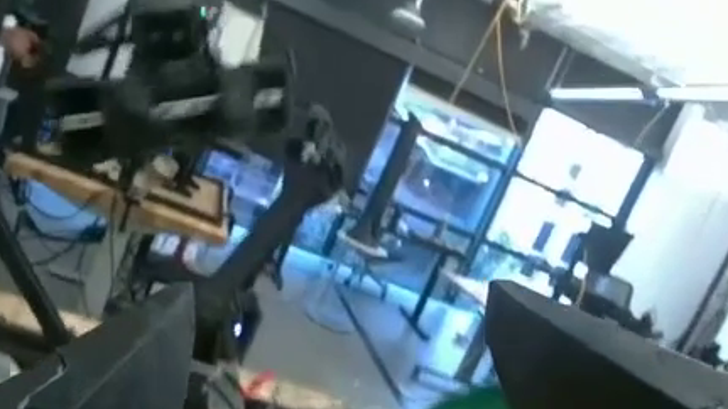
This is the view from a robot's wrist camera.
depth from camera for pixel x=652, y=210
Use feet. Just the number. Answer: 14.2
If you measured from the camera, how much farther would pixel x=385, y=271 be than pixel x=433, y=381, in feet? Just the number. Answer: 2.0
what is distance of pixel x=436, y=291 to the camera
Use feet. Just the number. Answer: 14.6
Between pixel x=385, y=271 and pixel x=436, y=291, how far is it, in feet? Just the number. Answer: 1.4
how far is it pixel x=516, y=46 to pixel x=652, y=210
Use feet. Just the number. Answer: 5.2
distance camera pixel x=440, y=5
Use feet. Just the number. Answer: 14.1
